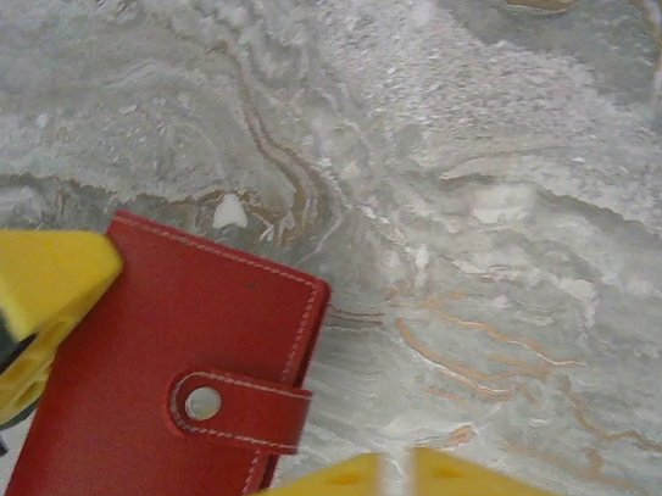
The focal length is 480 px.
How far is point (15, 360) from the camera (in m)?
0.134
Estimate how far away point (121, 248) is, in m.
0.159
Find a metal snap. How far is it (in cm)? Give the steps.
Location: (201, 405)
Endpoints: (190, 416), (215, 391)
Size in the image = √((215 − 190)² + (416 − 391)²) = 35 px
True size ≈ 1.1 cm
Distance = focal length × true size / size in the image = 480 × 1.1 / 35 = 15.1 cm
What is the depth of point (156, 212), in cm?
25.6
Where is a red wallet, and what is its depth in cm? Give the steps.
Location: (117, 463)
Endpoints: (51, 374), (280, 454)
Size in the image = √((280 − 51)² + (454 − 374)²) = 243 px
True size ≈ 7.6 cm
Distance = focal length × true size / size in the image = 480 × 7.6 / 243 = 15.0 cm
